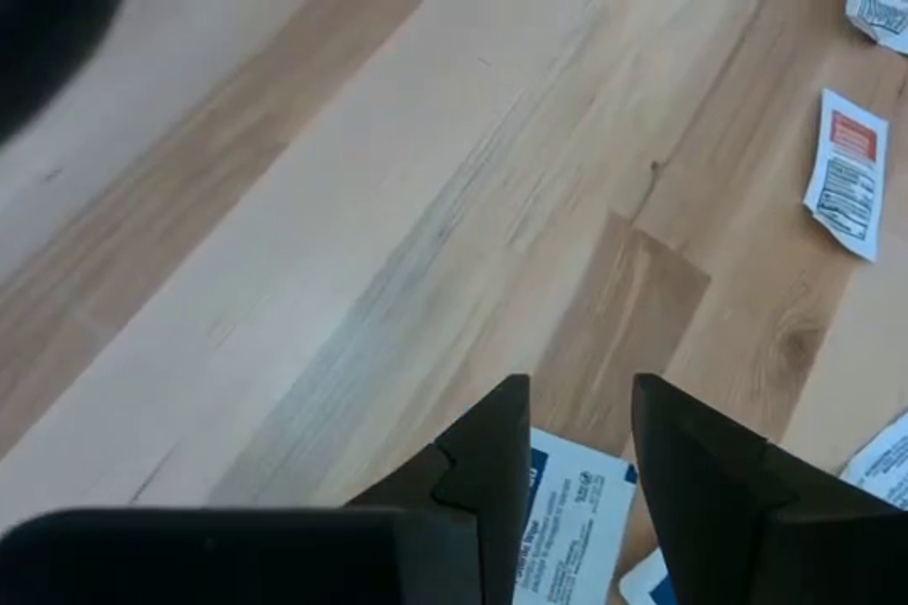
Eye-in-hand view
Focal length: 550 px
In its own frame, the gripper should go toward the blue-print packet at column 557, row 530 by 4 mm to the left and 54 mm down.
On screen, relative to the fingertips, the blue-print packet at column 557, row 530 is lower.
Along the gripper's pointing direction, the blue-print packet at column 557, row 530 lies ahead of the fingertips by 24 mm.
